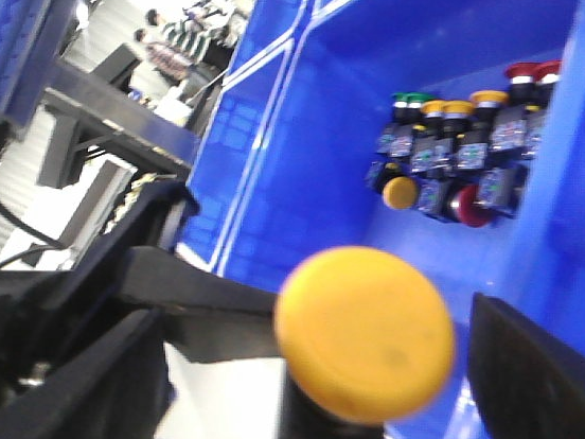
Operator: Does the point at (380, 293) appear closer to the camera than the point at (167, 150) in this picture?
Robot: Yes.
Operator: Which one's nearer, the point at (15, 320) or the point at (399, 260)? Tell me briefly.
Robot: The point at (399, 260), it seems.
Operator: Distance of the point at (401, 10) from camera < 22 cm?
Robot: No.
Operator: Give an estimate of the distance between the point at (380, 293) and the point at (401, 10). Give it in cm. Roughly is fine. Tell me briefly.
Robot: About 41 cm.
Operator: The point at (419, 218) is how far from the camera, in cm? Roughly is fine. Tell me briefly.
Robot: Estimated at 56 cm.
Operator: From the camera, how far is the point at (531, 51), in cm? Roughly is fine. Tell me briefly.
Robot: I'd say 46 cm.
